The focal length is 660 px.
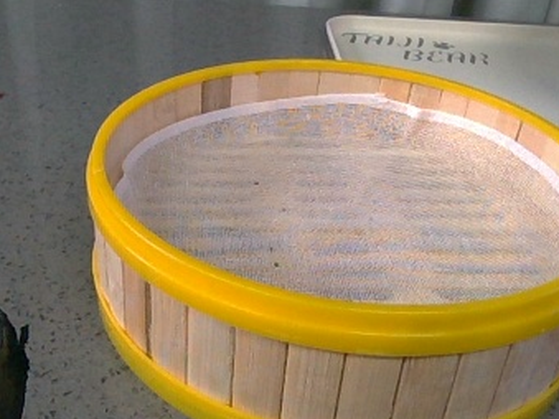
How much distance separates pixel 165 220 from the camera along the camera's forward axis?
296mm

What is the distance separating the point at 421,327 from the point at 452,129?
0.196 meters

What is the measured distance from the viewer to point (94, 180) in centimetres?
25.3

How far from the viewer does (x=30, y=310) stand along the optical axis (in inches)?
11.06

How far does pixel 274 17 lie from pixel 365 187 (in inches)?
16.03

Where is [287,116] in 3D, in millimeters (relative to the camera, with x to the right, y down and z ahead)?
(4, -54, 384)

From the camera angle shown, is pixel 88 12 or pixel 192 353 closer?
pixel 192 353

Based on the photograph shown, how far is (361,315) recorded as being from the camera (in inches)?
7.77

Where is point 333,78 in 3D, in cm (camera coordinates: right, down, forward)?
(3.1, -7.5, 38.3)

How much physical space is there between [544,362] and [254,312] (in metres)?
0.106

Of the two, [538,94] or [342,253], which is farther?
[538,94]

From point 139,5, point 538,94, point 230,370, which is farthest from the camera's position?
point 139,5

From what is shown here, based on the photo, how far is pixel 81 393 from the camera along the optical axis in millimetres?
244

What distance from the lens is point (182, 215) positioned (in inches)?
11.93

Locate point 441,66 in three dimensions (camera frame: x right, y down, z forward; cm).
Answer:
(14.5, -12.9, 60.6)

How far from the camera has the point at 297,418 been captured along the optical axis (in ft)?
0.716

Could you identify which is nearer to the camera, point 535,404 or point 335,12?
point 535,404

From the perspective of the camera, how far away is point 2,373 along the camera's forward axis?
0.282ft

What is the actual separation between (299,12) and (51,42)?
0.272m

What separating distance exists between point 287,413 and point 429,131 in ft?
0.686

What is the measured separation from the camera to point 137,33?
0.622 m

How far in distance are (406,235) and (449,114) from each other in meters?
0.097

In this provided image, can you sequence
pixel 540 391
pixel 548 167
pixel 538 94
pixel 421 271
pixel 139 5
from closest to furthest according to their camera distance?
pixel 540 391 → pixel 421 271 → pixel 548 167 → pixel 538 94 → pixel 139 5
